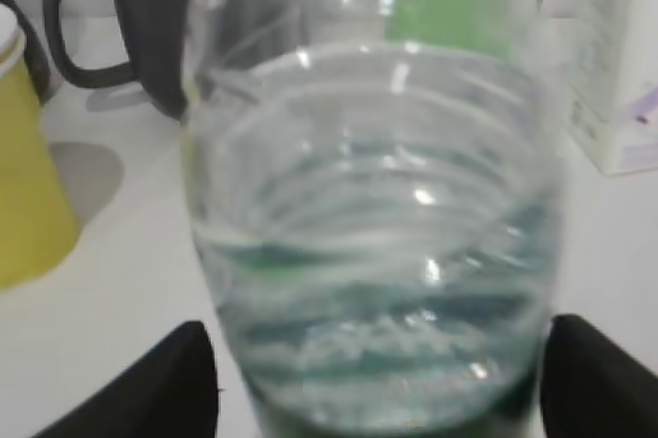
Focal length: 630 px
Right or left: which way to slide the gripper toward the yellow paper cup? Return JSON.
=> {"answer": "left"}
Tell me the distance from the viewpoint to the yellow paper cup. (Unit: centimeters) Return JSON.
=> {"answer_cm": 22.2}
